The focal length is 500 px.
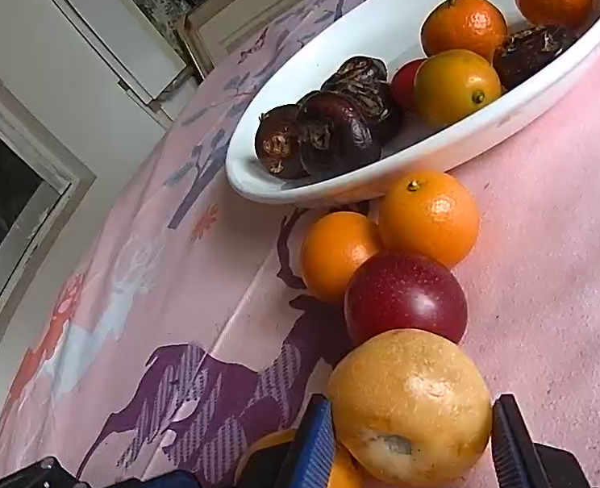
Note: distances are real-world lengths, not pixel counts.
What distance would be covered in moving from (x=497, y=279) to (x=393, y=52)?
22.7cm

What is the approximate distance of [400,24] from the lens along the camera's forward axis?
1.135ft

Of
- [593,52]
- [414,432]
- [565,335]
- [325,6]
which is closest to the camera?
[414,432]

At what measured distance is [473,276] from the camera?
0.168 metres

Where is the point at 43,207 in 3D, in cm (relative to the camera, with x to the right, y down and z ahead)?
(-79.6, -12.2, 138.5)

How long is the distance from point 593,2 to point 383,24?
185 mm

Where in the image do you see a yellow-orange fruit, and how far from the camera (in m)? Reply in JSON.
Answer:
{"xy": [411, 407], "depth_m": 0.106}

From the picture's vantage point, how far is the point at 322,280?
0.185 m

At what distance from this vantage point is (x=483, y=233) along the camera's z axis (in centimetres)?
17.8

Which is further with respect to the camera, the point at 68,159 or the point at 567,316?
the point at 68,159

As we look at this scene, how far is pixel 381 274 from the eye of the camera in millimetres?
147

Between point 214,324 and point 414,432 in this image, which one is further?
point 214,324

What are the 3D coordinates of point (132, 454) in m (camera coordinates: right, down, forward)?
(-0.097, 0.111, 0.246)

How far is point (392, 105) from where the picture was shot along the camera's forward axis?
239 millimetres

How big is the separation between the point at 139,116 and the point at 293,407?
149.5 cm

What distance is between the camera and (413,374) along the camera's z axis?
109 mm

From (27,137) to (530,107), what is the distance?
1505 mm

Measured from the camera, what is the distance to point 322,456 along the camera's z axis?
0.105m
